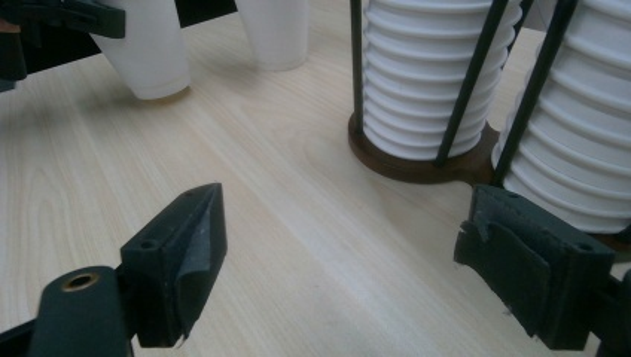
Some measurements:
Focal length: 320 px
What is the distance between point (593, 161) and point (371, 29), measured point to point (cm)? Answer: 13
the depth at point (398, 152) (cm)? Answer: 22
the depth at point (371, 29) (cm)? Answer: 19
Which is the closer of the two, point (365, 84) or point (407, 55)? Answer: point (407, 55)
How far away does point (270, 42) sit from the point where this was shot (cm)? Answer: 34
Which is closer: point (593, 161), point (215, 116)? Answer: point (593, 161)
